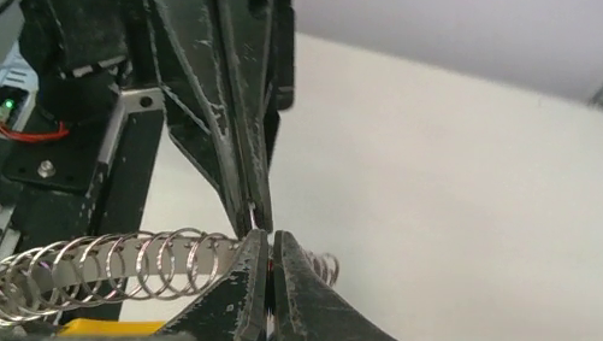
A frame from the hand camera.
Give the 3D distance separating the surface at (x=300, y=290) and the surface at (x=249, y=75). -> About 109 mm.
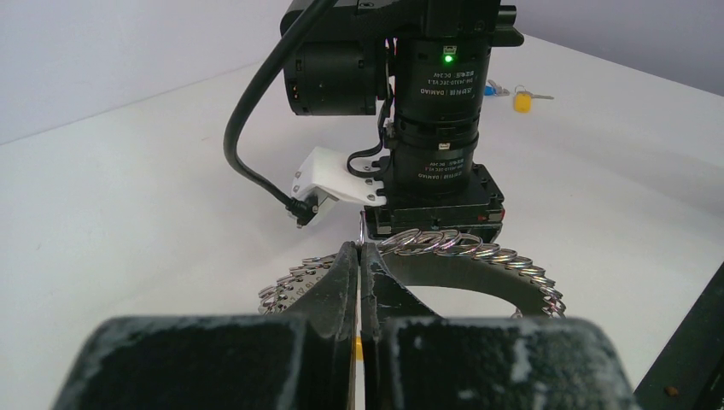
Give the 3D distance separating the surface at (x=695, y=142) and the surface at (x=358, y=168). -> About 489 mm.
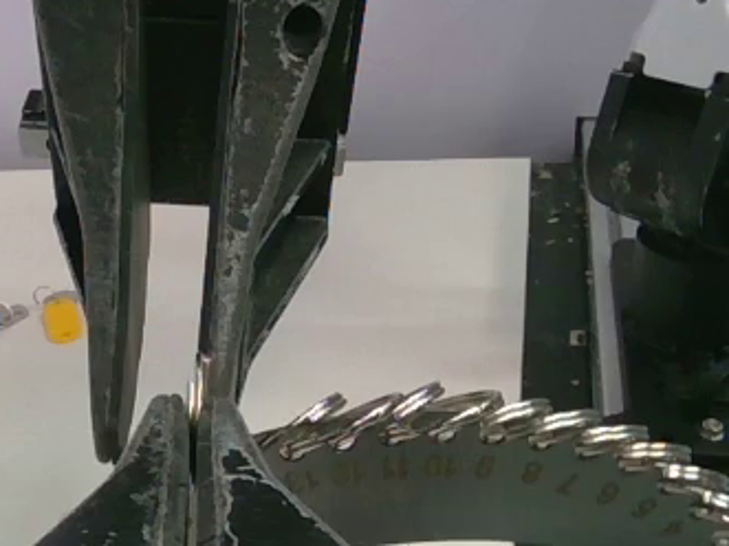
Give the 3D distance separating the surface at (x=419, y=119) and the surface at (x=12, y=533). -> About 515 mm.
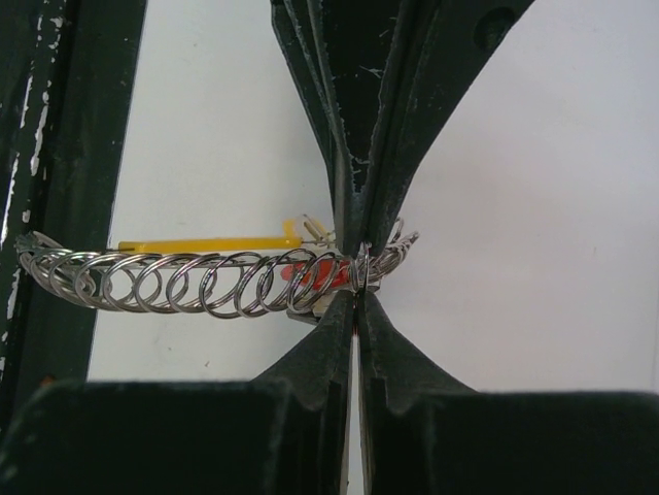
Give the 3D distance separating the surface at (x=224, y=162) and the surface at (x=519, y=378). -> About 370 mm.
